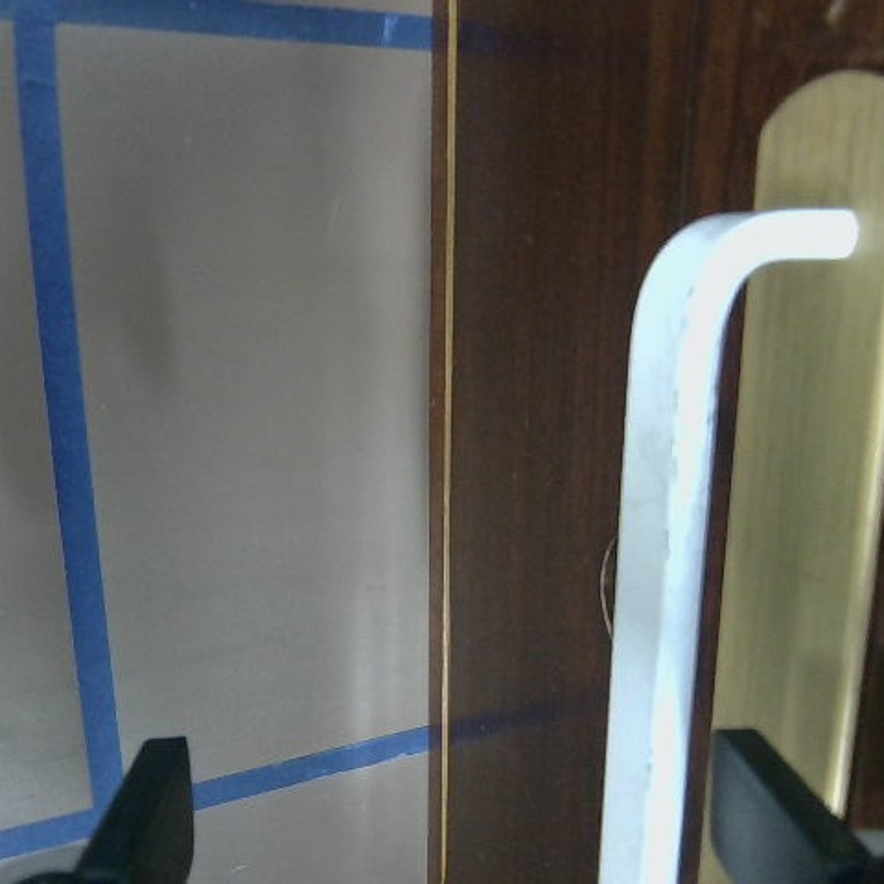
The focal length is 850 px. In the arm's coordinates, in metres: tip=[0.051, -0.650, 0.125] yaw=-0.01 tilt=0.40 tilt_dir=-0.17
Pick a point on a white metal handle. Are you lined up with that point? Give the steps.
White metal handle: at (698, 271)
Spot straight below the gripper: (267, 559)
Gap right in the picture ≈ 0.025 m
Gap up in the picture ≈ 0.087 m
Picture right, in the arm's axes = (cos(yaw), sin(yaw)) = (cos(-0.01), sin(-0.01)) = (1.000, -0.010)
Picture up, in the arm's axes = (-sin(yaw), cos(yaw)) = (0.010, 1.000)
Move = gap right × picture right + gap up × picture up = 0.025 × (1.000, -0.010) + 0.087 × (0.010, 1.000) = (0.026, 0.087) m
New position = tip + move = (0.051, -0.650) + (0.026, 0.087) = (0.077, -0.563) m
Length of the move = √(0.026² + 0.087²) = 0.091 m
Lined up (within 0.02 m)? 0.091 ≥ 0.02, so no
